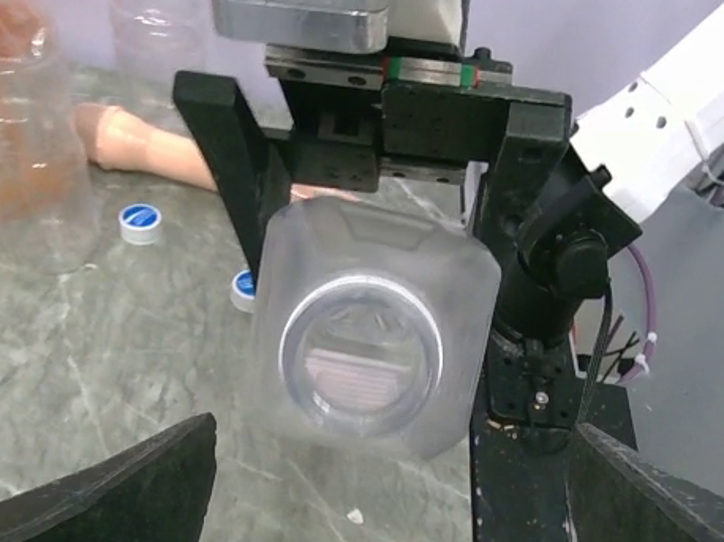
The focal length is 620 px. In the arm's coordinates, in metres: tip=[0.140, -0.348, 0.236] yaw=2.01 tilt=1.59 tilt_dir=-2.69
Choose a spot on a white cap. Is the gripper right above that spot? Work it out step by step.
White cap: pixel (138, 220)
Spot straight below the gripper: (386, 450)
Error right in the image ≈ -0.171 m
Error up in the image ≈ 0.296 m
Image right, in the arm's axes = (cos(yaw), sin(yaw)) = (cos(2.01), sin(2.01)) = (-0.425, 0.905)
Image up, in the arm's axes = (-sin(yaw), cos(yaw)) = (-0.905, -0.425)
Move = error right × image right + error up × image up = -0.171 × (-0.425, 0.905) + 0.296 × (-0.905, -0.425) = (-0.195, -0.281) m
Goal = tip + move = (0.140, -0.348) + (-0.195, -0.281) = (-0.055, -0.629) m
Distance to move = √((-0.195)² + (-0.281)²) = 0.342 m
Lined up (within 0.02 m)? 0.342 ≥ 0.02, so no
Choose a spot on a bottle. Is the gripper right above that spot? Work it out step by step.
Bottle: pixel (3, 73)
Spot straight below the gripper: (386, 450)
Error right in the image ≈ -0.209 m
Error up in the image ≈ 0.243 m
Image right, in the arm's axes = (cos(yaw), sin(yaw)) = (cos(2.01), sin(2.01)) = (-0.425, 0.905)
Image up, in the arm's axes = (-sin(yaw), cos(yaw)) = (-0.905, -0.425)
Move = error right × image right + error up × image up = -0.209 × (-0.425, 0.905) + 0.243 × (-0.905, -0.425) = (-0.131, -0.292) m
Goal = tip + move = (0.140, -0.348) + (-0.131, -0.292) = (0.009, -0.640) m
Distance to move = √((-0.131)² + (-0.292)²) = 0.320 m
Lined up (within 0.02 m)? 0.320 ≥ 0.02, so no
